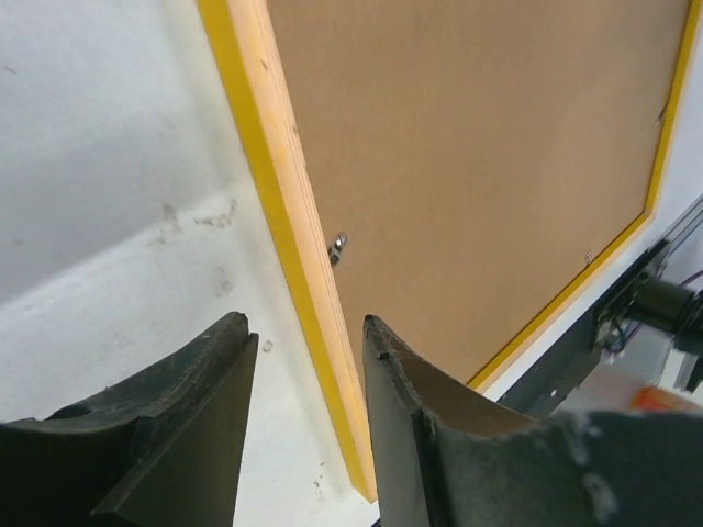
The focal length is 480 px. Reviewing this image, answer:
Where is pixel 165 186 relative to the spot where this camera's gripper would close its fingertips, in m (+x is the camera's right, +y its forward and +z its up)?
(-0.055, 0.026, 0.048)

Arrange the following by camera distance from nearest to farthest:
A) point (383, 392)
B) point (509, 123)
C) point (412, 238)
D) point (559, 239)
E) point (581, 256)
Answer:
point (383, 392) < point (412, 238) < point (509, 123) < point (559, 239) < point (581, 256)

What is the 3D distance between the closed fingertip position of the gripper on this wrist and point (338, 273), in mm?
95

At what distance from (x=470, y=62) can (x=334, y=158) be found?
0.098m

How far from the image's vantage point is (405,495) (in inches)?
2.75

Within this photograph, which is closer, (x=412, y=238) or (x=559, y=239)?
(x=412, y=238)

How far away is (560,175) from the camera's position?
37.1cm

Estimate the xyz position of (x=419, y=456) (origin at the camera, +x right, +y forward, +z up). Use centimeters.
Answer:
(0.8, 6.0, -2.4)

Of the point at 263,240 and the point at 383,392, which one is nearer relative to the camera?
the point at 383,392

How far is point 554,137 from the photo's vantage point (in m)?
0.343

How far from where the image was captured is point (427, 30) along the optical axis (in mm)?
228

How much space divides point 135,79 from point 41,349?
10.1cm

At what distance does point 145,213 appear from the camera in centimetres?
17.2

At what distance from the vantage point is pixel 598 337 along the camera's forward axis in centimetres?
61.0

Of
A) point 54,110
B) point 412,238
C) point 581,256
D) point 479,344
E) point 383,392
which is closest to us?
point 383,392

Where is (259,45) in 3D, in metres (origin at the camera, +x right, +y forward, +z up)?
(-0.032, 0.161, 0.074)

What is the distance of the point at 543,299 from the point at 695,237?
0.518 metres

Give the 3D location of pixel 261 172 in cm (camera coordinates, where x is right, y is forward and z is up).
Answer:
(-3.7, 19.3, 3.7)

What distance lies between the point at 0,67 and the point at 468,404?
151 millimetres

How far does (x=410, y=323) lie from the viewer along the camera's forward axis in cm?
30.4

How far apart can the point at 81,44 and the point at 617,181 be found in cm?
45.0

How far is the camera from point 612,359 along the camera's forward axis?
0.693 m

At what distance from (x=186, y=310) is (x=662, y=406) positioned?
101.9cm

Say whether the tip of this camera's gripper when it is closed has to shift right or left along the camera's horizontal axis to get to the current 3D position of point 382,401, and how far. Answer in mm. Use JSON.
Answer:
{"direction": "right", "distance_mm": 21}

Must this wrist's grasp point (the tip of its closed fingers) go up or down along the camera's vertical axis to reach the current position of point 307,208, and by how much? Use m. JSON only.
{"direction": "up", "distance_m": 0.042}

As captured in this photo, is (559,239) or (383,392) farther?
(559,239)

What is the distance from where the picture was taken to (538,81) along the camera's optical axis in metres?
0.304
